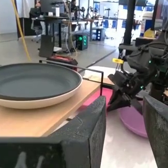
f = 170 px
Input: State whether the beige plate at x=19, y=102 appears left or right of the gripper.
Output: left
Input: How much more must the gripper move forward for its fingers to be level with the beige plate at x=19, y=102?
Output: about 15.1 cm
